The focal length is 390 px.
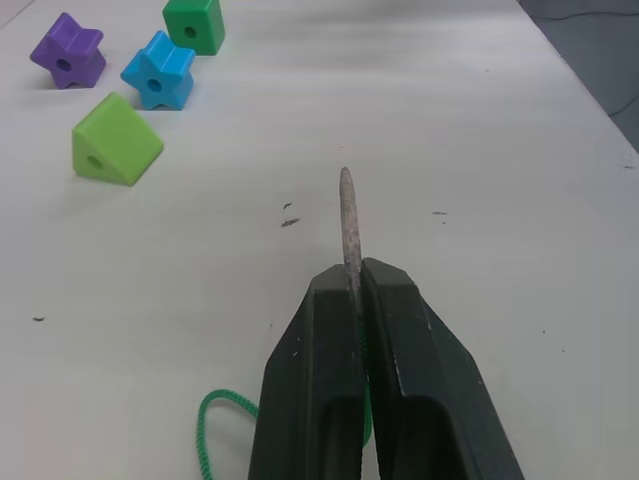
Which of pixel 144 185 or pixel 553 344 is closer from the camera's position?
pixel 553 344

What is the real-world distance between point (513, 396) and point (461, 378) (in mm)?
69

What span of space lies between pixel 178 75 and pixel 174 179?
0.06m

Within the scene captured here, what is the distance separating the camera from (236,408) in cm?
11.8

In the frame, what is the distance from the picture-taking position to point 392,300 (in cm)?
7.6

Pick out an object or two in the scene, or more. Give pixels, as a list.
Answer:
- lace [347, 226]

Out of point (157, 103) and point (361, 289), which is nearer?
point (361, 289)

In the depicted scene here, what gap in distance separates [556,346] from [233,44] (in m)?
0.26

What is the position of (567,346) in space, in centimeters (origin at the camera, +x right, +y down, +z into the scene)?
(8.1, 3.5, 12.6)

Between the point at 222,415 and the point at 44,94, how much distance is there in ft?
0.75

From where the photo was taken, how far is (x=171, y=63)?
206 millimetres

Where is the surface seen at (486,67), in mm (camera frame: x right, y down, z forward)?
(104, -105, 240)

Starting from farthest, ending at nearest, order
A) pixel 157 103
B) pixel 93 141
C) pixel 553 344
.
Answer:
pixel 157 103, pixel 93 141, pixel 553 344

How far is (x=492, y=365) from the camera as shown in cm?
12.3

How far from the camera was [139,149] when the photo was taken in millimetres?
184

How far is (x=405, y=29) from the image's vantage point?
0.899 ft

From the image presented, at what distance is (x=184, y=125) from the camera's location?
208mm

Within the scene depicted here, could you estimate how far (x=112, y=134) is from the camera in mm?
174
